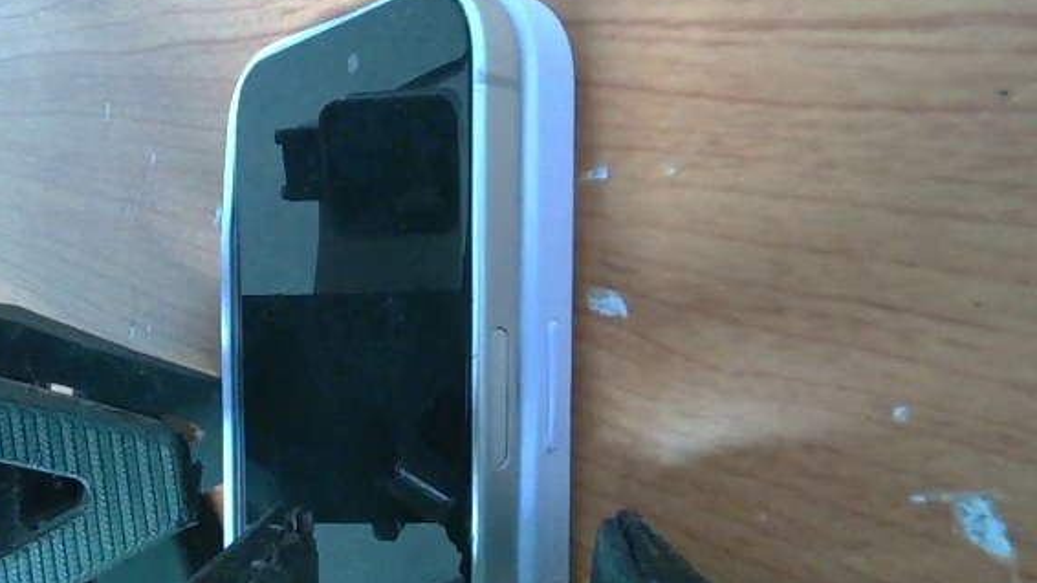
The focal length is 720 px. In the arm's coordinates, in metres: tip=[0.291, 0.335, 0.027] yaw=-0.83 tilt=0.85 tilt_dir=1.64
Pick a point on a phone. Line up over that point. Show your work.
Phone: pixel (400, 184)
Where the gripper would land: (461, 536)
Error right in the picture ~ -0.008 m
Error up in the picture ~ 0.048 m
Picture right, in the arm's axes = (cos(yaw), sin(yaw)) = (cos(-0.83), sin(-0.83)) = (0.675, -0.738)
Picture up, in the arm's axes = (-sin(yaw), cos(yaw)) = (0.738, 0.675)
Move = error right * picture right + error up * picture up = -0.008 * (0.675, -0.738) + 0.048 * (0.738, 0.675) = (0.030, 0.038) m
Target = tip + move = (0.291, 0.335) + (0.030, 0.038) = (0.321, 0.373) m
Distance to move = sqrt(0.030**2 + 0.038**2) = 0.048 m
Lined up already (within 0.02 m)? 0.048 >= 0.02, so no
